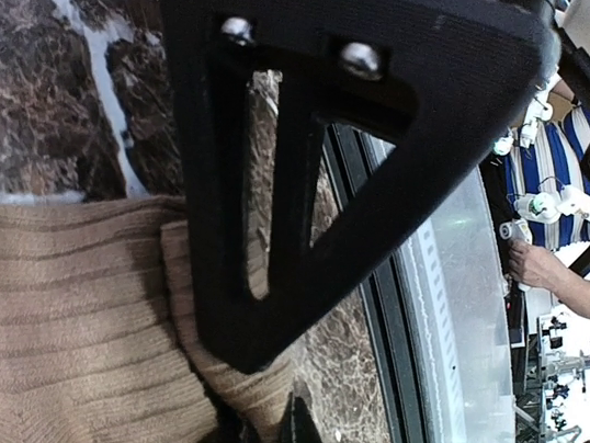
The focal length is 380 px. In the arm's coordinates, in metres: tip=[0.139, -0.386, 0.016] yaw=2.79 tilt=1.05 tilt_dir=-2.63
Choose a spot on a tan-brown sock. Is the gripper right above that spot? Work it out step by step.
Tan-brown sock: pixel (259, 396)
Going straight down, the gripper lands at: (244, 409)
Offset right in the image ≈ -0.013 m, ignoring height (the point only appears right of the landing spot because of the viewpoint)
Offset up in the image ≈ 0.008 m
Image right, in the arm's axes = (cos(yaw), sin(yaw)) = (cos(2.79), sin(2.79)) = (-0.939, 0.344)
Image up, in the arm's axes = (-sin(yaw), cos(yaw)) = (-0.344, -0.939)
Move = offset right × image right + offset up × image up = -0.013 × (-0.939, 0.344) + 0.008 × (-0.344, -0.939) = (0.009, -0.012) m
Goal = tip + move = (0.139, -0.386) + (0.009, -0.012) = (0.148, -0.398) m
Length of the move = √(0.009² + (-0.012)²) = 0.015 m
Lined up (within 0.02 m)? 0.015 < 0.02, so yes
